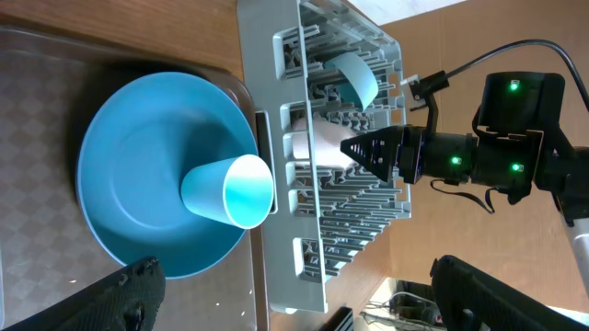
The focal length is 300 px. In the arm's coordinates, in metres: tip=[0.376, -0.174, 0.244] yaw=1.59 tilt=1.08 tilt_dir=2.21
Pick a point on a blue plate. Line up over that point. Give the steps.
Blue plate: at (170, 127)
Spot straight below the gripper: (29, 222)
Error right in the image: about 0.115 m
Error up in the image: about 0.096 m
Image right, in the arm's axes = (cos(yaw), sin(yaw)) = (cos(1.59), sin(1.59)) = (-0.019, 1.000)
Image up, in the arm's axes = (-sin(yaw), cos(yaw)) = (-1.000, -0.019)
Move = error right * image right + error up * image up = 0.115 * (-0.019, 1.000) + 0.096 * (-1.000, -0.019) = (-0.098, 0.113) m
New position = tip + move = (0.376, -0.174) + (-0.098, 0.113) = (0.278, -0.061) m
Length of the move = sqrt((-0.098)^2 + 0.113^2) = 0.150 m
Lined up to begin with (within 0.02 m)? 0.150 >= 0.02, so no
